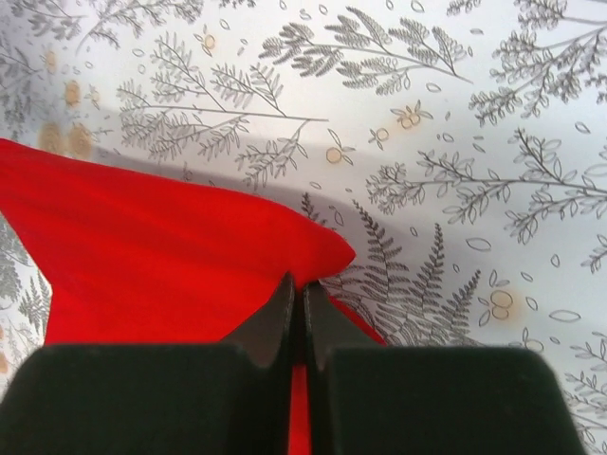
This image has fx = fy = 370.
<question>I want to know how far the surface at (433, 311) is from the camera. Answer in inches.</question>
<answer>7.2</answer>
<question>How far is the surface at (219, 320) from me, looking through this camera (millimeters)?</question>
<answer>226</answer>
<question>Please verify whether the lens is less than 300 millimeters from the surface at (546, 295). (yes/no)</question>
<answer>Yes</answer>
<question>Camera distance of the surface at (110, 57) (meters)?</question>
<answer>0.267</answer>
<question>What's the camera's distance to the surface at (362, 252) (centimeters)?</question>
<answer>19.6</answer>
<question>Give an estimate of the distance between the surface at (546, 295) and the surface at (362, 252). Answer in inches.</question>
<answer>3.3</answer>
